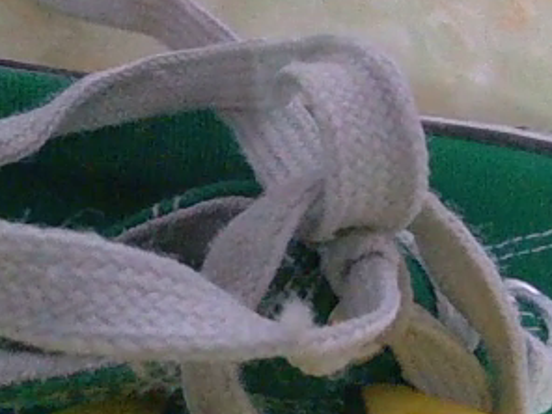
When you look at this picture and think about how far things are from the camera, which would you say is nearer, the spot at (461, 110) or the spot at (331, 409)?
spot at (331, 409)

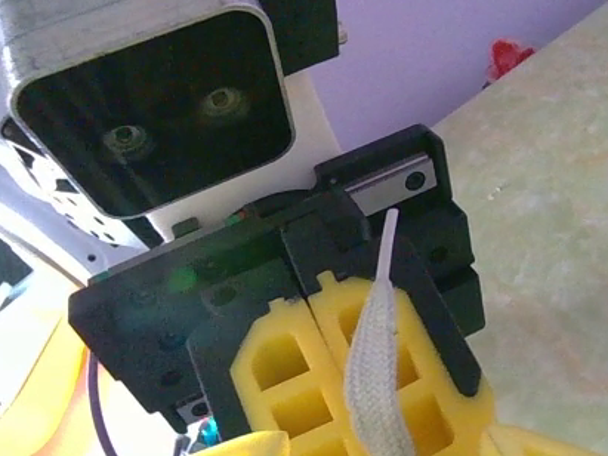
When you look at this picture and think about how far things are from the camera, which would you say is nearer, the spot at (122, 86) or the spot at (255, 219)?
spot at (122, 86)

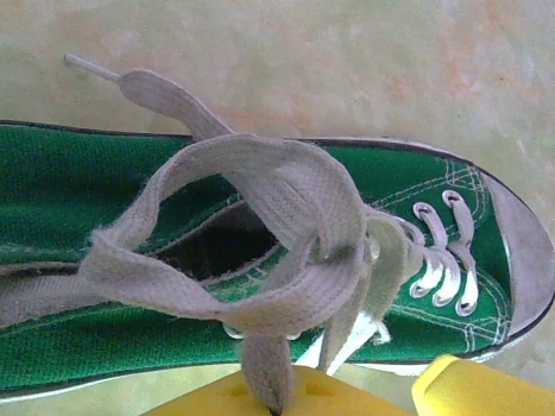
When you look at this picture and think about how far things are from the camera, which would you say is nearer, the spot at (278, 301) or the spot at (266, 42)?
spot at (278, 301)

